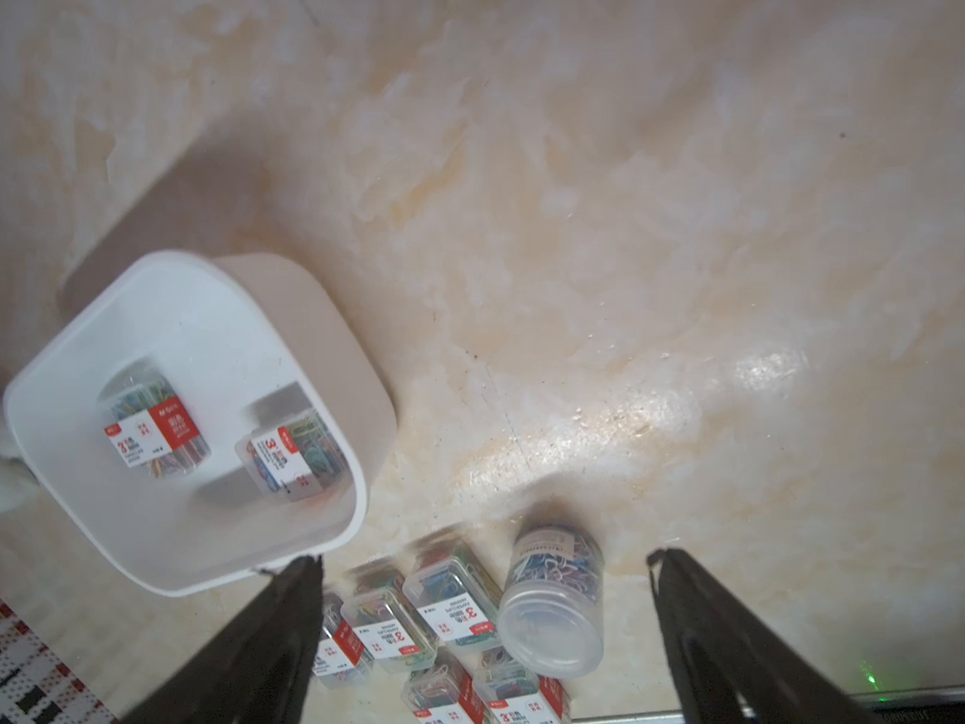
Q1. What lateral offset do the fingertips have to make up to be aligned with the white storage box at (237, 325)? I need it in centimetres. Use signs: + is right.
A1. -16.7

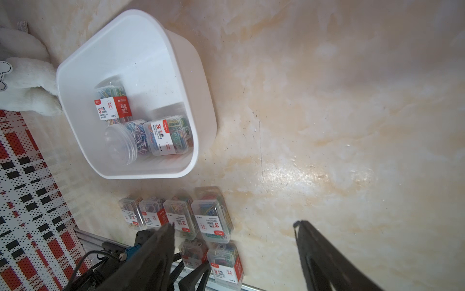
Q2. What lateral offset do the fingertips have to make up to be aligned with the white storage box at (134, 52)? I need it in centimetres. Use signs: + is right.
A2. -13.8

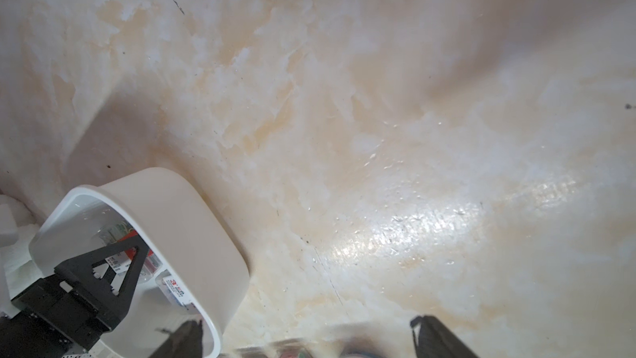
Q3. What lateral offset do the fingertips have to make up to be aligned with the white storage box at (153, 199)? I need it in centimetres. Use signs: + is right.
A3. -11.8

